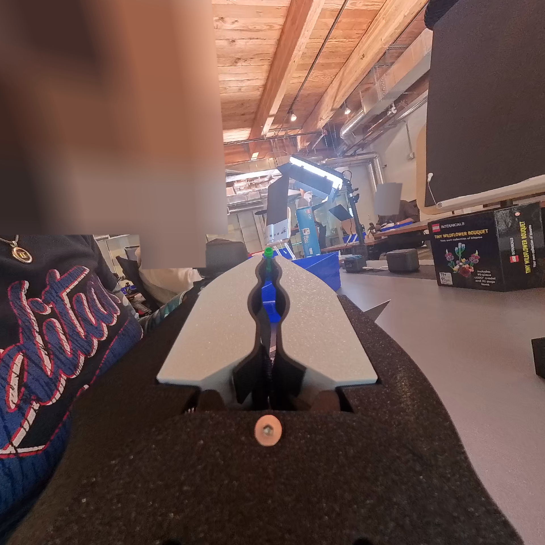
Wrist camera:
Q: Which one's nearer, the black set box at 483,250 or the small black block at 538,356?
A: the small black block
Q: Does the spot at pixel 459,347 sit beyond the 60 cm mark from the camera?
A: no
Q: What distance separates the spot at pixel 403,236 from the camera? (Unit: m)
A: 2.198 m
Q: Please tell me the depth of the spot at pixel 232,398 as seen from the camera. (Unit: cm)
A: 7.3 cm
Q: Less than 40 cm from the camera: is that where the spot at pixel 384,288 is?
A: no
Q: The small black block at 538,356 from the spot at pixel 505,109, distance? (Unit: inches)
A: 18.7 in
